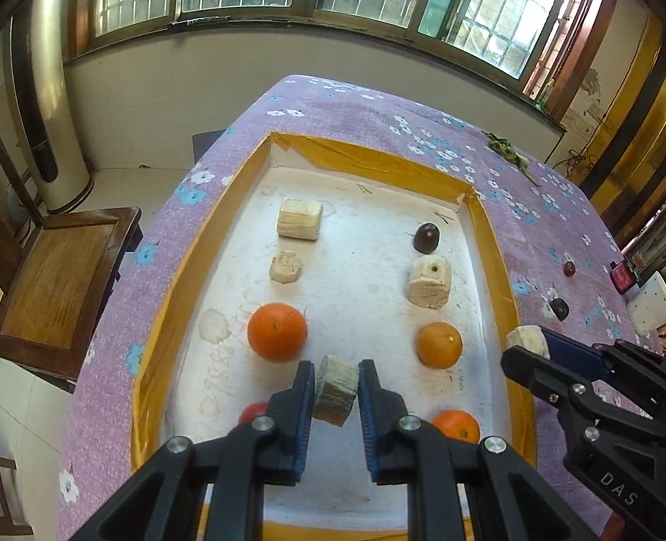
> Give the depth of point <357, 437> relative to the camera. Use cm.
Roughly 14.6 centimetres
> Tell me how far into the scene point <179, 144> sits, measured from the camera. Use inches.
Roughly 49.8 inches
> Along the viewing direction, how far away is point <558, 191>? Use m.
Roughly 0.508 metres
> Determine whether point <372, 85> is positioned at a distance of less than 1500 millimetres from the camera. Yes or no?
Yes
